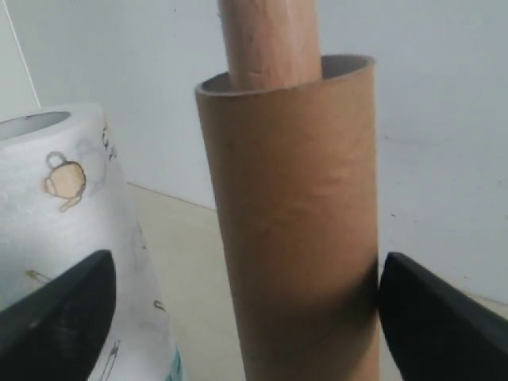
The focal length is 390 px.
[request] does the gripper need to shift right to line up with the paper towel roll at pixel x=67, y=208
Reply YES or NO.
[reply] NO
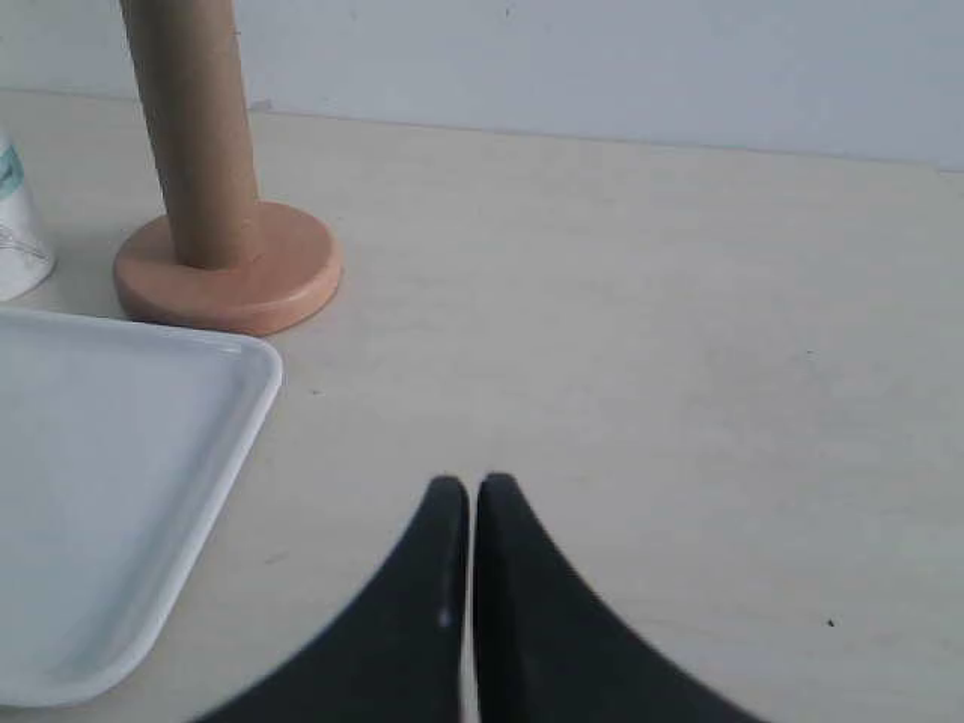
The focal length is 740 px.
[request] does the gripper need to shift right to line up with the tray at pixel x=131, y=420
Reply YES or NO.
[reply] NO
